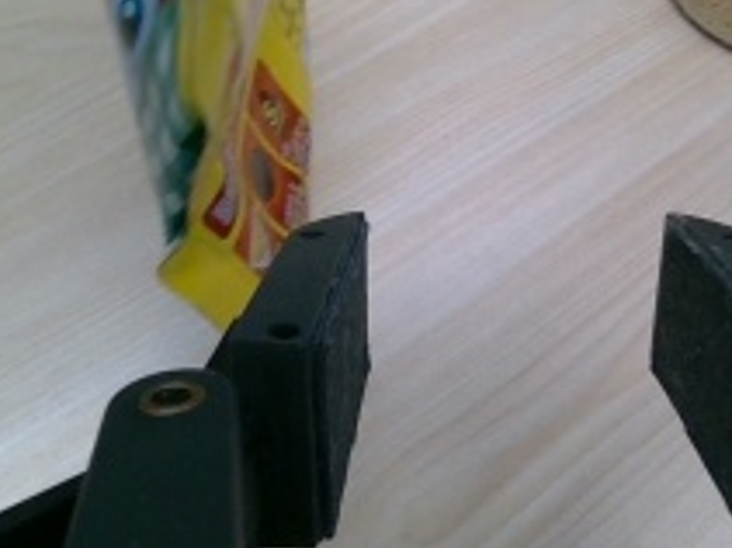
which one is more distant the spot at <633, 268> or the spot at <50, 29>
The spot at <50, 29>.
which one is more distant the spot at <622, 109> or the spot at <549, 279>
The spot at <622, 109>.
How far away from the viewer does the spot at <407, 258> sit?
Around 7.6 in.
